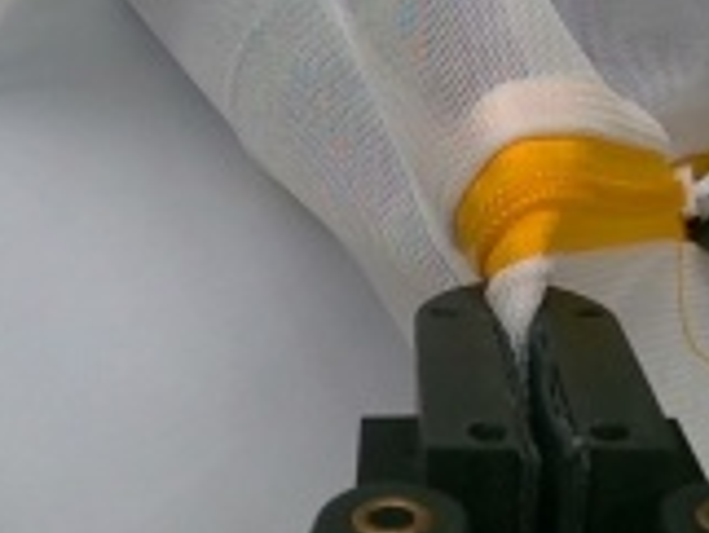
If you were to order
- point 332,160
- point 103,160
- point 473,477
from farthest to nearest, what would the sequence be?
point 103,160 > point 332,160 > point 473,477

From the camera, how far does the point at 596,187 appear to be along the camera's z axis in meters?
0.130

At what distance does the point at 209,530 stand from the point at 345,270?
62mm

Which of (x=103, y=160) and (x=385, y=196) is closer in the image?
(x=385, y=196)

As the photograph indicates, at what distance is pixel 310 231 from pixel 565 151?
0.292ft

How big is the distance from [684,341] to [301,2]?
9.2 cm

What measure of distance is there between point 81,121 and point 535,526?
19.3cm

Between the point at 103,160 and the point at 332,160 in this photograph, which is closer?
the point at 332,160

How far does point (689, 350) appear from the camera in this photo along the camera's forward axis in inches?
6.44

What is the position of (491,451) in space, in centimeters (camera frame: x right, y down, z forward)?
(1.1, 1.5, 7.8)

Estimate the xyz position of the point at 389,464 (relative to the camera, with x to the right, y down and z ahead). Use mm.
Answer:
(3, 18, 86)

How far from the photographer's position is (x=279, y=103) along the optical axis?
0.593 ft

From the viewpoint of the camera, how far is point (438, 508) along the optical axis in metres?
0.072

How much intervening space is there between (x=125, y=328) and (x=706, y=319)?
113 mm

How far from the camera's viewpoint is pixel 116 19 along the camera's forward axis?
0.276 metres

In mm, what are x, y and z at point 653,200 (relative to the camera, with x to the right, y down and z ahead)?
(44, -10, 139)

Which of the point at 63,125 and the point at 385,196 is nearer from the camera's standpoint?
the point at 385,196

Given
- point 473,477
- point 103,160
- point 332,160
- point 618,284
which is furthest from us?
point 103,160

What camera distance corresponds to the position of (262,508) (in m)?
0.163

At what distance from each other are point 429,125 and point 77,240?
10.0 centimetres

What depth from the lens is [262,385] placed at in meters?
0.180

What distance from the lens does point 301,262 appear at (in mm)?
201

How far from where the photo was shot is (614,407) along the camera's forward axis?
0.268 ft
